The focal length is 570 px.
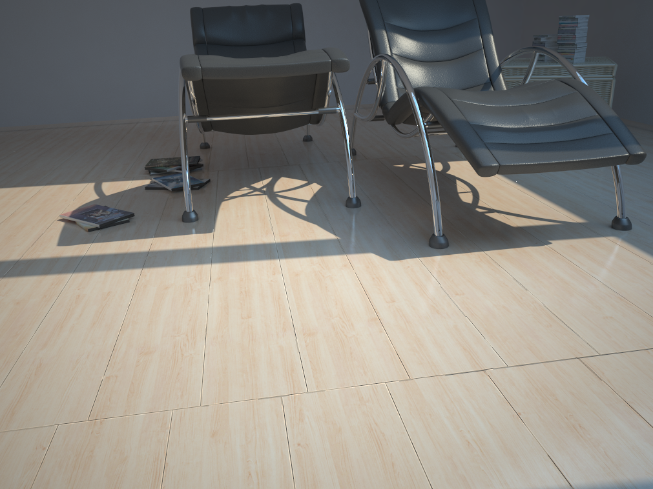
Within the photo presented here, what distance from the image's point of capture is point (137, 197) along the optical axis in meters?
3.03

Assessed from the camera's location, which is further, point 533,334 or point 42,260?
point 42,260

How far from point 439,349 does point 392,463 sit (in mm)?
446

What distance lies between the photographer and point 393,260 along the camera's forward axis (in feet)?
6.83

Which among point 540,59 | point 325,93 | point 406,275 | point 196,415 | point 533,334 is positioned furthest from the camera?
point 540,59

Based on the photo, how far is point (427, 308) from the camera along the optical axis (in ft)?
5.66

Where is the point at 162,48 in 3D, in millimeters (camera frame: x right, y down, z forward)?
(-1532, -1831, 5350)

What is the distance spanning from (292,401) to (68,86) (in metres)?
4.99

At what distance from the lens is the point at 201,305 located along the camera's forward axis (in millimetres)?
1803

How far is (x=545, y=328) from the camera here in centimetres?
159

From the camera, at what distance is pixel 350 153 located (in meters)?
2.71

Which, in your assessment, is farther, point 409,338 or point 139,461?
point 409,338

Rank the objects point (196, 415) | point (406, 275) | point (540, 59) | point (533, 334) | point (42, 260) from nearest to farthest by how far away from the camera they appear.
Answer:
point (196, 415) < point (533, 334) < point (406, 275) < point (42, 260) < point (540, 59)

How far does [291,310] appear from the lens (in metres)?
1.75

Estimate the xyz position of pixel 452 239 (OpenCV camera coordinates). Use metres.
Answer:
(0.50, -0.02, 2.25)

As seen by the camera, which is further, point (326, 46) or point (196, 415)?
point (326, 46)

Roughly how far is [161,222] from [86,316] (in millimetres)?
906

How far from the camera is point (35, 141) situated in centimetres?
479

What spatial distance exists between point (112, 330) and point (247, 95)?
1.53 meters

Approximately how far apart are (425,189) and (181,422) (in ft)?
6.47

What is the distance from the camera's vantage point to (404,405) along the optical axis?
1.29 meters

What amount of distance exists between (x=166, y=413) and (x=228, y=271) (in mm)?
800

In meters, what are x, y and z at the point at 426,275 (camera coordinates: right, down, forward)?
(0.34, 0.10, 1.95)
